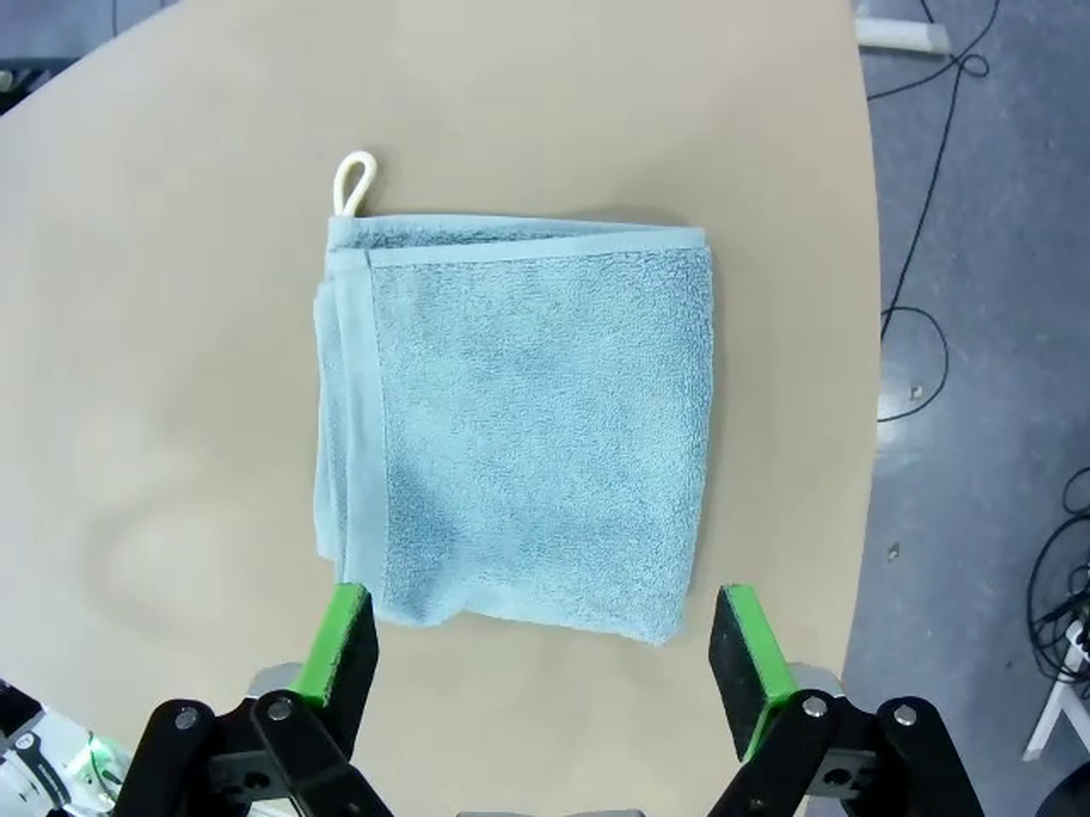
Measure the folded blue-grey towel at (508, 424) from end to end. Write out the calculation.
Real size ≈ 17.6 cm
Edges: (497, 616), (521, 218)
Size in pixels = √((521 − 497)² + (616 − 218)²) = 399 px
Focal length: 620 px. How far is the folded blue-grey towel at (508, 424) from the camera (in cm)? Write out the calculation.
Distance = focal length × real size ÷ size in pixels = 620 × 17.6 ÷ 399 = 27.3 cm
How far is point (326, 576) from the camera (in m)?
0.327
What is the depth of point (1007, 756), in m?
1.214
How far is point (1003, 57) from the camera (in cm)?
84.7
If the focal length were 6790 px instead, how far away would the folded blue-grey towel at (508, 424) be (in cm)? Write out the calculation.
Distance = focal length × real size ÷ size in pixels = 6790 × 17.6 ÷ 399 = 299.5 cm
